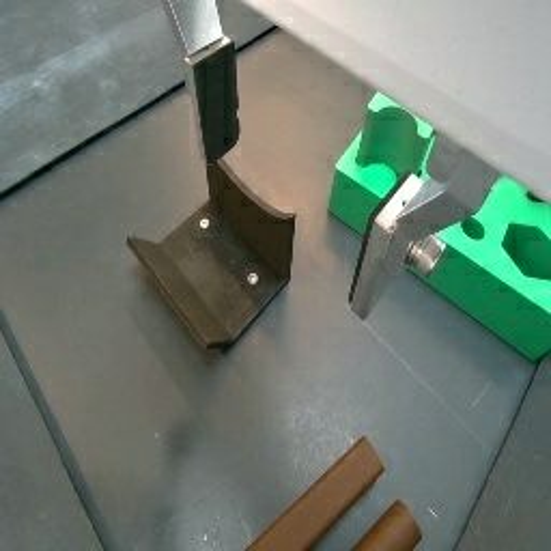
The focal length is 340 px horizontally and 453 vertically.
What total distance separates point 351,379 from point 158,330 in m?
0.18

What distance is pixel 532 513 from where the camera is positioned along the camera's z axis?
8.97 inches

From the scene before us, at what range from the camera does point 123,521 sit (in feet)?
0.82

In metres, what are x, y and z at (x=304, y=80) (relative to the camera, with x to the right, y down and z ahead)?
(0.053, -0.221, 0.505)

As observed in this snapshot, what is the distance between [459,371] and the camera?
0.30 m

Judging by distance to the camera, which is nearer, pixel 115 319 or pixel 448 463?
pixel 448 463

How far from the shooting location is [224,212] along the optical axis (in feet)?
1.20

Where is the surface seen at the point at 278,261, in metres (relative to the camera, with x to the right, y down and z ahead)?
(0.009, -0.010, 0.331)

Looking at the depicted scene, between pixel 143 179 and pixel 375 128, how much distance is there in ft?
0.89

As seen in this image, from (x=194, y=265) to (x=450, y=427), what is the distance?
26.0cm

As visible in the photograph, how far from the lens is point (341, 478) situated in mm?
243

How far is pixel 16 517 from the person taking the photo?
0.22 m

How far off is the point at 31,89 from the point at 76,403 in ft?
0.98

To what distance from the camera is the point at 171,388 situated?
11.60 inches

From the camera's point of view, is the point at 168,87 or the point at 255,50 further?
the point at 255,50

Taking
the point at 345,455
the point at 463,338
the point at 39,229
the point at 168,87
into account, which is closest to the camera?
the point at 345,455

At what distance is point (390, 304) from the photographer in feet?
1.10

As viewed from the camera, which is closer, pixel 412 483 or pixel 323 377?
pixel 412 483

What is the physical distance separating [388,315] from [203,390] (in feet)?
0.61

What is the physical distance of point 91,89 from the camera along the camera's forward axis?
0.43 meters

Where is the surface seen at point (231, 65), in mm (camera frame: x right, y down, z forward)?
(-16, -68, 145)

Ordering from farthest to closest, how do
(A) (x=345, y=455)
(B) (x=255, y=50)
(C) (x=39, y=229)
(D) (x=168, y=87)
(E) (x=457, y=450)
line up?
(B) (x=255, y=50), (D) (x=168, y=87), (C) (x=39, y=229), (E) (x=457, y=450), (A) (x=345, y=455)

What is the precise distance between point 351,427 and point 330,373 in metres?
0.04
